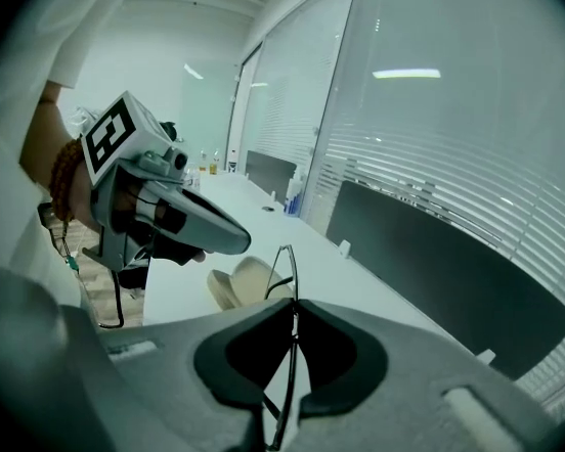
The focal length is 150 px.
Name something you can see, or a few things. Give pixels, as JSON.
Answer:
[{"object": "glasses", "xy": [286, 266]}]

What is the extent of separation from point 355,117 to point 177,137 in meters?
2.418

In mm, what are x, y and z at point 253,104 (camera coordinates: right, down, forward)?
(-293, -1125, 1213)

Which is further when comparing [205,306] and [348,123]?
[348,123]

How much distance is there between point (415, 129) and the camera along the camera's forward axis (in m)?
0.308

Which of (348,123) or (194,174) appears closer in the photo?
(348,123)

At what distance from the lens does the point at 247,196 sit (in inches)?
35.61

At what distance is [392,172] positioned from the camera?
39.1cm

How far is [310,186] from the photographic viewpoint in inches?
27.44

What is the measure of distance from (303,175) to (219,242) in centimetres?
65.5

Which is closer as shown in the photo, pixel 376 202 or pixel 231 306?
pixel 231 306

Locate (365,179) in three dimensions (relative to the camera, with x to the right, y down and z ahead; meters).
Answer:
(0.282, -0.159, 0.467)

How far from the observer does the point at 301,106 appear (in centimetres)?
68.3

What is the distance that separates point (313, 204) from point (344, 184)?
0.675 feet

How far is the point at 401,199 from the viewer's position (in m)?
0.375

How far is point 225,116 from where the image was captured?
1.937 metres

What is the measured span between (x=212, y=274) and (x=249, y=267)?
0.085m

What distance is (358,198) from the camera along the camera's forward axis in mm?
460
